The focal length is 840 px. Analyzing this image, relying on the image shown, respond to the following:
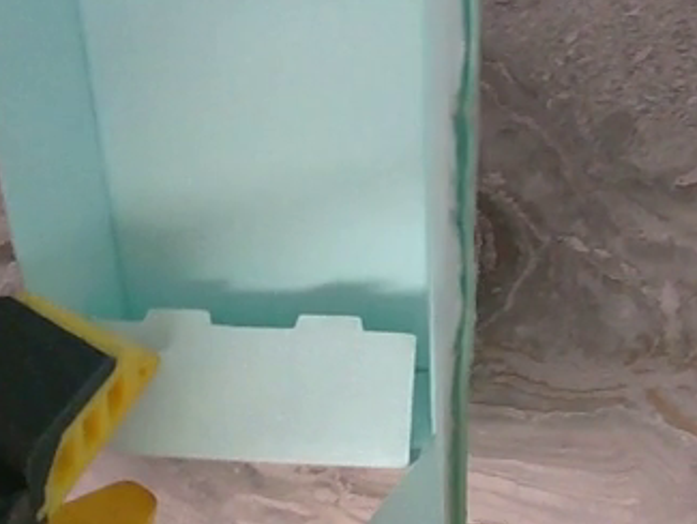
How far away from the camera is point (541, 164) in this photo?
0.254 m

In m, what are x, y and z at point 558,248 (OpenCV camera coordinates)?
(0.064, -0.004, 0.250)

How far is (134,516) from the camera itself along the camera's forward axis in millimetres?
271

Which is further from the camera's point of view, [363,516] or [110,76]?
[363,516]

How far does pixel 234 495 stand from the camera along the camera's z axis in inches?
12.32

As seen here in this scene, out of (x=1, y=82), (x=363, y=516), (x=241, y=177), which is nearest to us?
(x=1, y=82)

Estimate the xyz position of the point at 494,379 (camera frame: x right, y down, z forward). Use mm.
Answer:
(46, 37, 260)

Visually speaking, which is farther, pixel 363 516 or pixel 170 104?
pixel 363 516

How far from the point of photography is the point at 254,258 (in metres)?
0.247

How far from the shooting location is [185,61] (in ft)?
0.755

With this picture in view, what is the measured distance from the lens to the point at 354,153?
23.3 cm

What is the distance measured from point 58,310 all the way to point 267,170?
0.065 meters

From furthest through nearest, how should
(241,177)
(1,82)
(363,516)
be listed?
1. (363,516)
2. (241,177)
3. (1,82)

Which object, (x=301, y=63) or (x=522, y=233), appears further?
(x=522, y=233)

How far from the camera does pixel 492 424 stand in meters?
0.260

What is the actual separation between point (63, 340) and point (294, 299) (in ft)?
0.217

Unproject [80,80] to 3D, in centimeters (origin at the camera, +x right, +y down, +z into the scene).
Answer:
(-7.2, -4.9, 23.5)

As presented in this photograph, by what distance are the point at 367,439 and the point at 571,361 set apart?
0.214ft

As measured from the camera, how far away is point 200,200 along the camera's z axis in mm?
244

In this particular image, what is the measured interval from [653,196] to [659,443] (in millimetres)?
71

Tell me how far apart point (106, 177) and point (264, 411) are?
3.15 inches

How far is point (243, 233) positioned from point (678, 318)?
0.416 feet

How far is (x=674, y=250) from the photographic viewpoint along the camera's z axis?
0.758 ft
